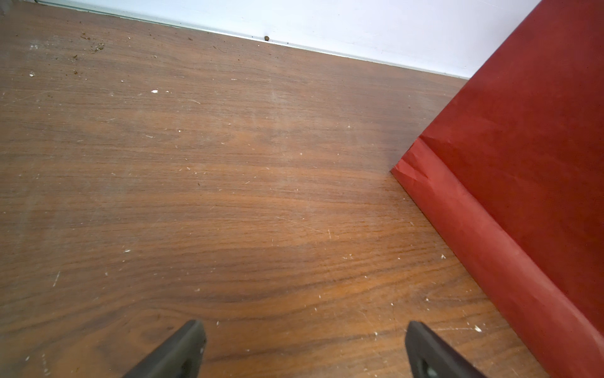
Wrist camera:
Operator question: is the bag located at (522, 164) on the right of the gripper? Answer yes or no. Yes
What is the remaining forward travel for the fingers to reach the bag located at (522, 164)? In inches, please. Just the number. 3.3
